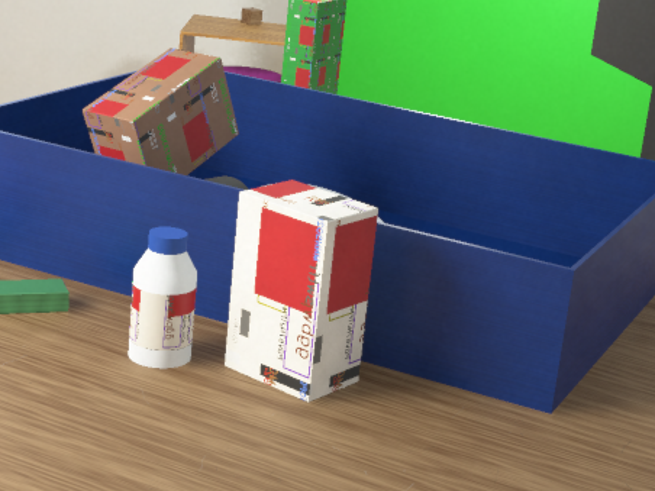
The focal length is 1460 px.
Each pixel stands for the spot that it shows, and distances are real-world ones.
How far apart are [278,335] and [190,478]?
0.568ft

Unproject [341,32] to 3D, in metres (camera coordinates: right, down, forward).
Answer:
(0.018, -0.273, 1.867)

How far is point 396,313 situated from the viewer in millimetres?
1178

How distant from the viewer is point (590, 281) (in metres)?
1.160

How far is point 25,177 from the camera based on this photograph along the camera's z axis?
1.309 m

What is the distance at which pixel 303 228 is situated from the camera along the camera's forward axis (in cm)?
108.4

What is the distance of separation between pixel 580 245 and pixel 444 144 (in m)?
0.181

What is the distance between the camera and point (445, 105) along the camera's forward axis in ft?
9.723

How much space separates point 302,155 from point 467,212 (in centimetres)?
20.3

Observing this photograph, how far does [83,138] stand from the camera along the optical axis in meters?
1.538

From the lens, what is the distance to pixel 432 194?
157.4cm

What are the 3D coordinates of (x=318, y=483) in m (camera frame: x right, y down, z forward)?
(-0.006, 0.162, 0.993)

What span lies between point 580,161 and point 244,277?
49.7 centimetres

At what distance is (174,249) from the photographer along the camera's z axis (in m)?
1.130

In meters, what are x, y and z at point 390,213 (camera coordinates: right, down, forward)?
(0.069, -0.035, 1.598)

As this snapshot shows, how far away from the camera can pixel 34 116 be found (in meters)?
1.451
